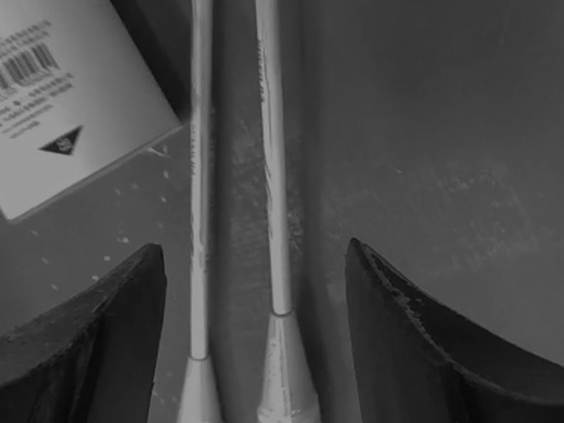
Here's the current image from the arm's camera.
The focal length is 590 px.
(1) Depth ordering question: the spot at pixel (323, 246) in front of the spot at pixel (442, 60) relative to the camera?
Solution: no
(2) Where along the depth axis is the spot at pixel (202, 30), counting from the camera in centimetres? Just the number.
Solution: 19
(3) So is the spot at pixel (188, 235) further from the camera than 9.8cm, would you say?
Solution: yes
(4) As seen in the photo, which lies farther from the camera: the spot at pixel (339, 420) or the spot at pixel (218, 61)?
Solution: spot at pixel (339, 420)
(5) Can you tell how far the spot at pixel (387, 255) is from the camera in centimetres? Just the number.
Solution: 21
